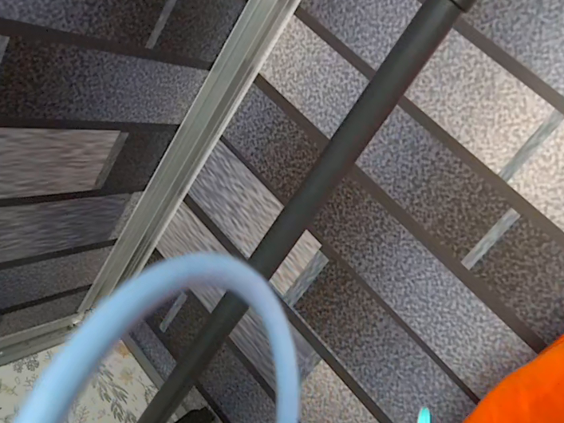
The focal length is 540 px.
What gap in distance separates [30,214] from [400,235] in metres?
0.40

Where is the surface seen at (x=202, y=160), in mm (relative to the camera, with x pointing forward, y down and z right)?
(684, -60, -103)

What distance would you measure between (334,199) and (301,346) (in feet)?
0.56

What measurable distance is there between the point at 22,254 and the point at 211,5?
334mm

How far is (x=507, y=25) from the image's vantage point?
50.9 cm

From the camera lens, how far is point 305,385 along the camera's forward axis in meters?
0.65

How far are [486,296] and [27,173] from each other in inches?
18.36

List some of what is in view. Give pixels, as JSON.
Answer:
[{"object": "hanger", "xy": [197, 266]}]

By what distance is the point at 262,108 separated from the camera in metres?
0.64

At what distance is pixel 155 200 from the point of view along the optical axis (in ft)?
2.30

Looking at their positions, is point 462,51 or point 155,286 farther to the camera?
point 462,51

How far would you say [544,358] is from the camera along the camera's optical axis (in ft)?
1.49

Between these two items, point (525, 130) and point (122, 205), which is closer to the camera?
point (525, 130)

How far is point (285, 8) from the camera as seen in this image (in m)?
0.60

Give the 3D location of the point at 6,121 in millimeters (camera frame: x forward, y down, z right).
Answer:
(459, -73, -240)

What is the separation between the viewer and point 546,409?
0.44 m

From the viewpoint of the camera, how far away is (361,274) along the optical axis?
600 millimetres

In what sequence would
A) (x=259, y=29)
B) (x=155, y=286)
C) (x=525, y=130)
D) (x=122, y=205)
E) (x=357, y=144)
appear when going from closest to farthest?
(x=155, y=286), (x=357, y=144), (x=525, y=130), (x=259, y=29), (x=122, y=205)
